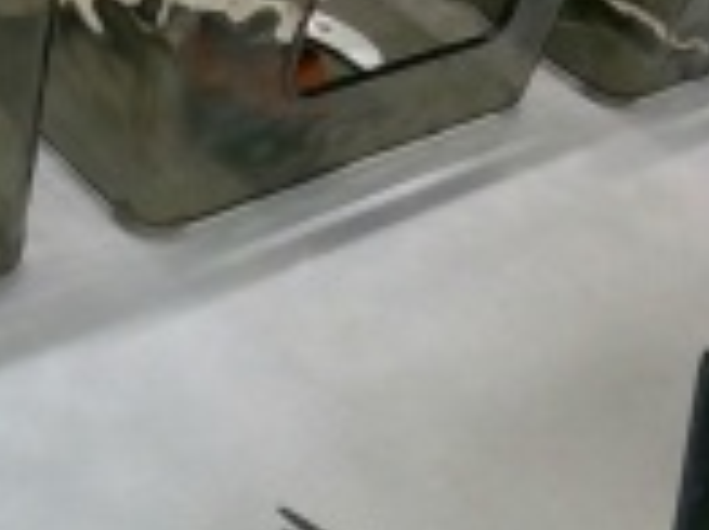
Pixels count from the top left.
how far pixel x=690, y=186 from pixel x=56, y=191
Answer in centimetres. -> Around 18.8 centimetres.
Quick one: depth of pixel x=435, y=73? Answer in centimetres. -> Around 32.3 centimetres.
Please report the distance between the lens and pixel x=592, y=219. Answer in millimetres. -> Around 339 millimetres.
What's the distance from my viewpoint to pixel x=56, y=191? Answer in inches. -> Around 11.1 inches.
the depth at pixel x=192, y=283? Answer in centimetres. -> Around 27.1 centimetres.
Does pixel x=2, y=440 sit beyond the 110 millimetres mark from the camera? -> Yes.
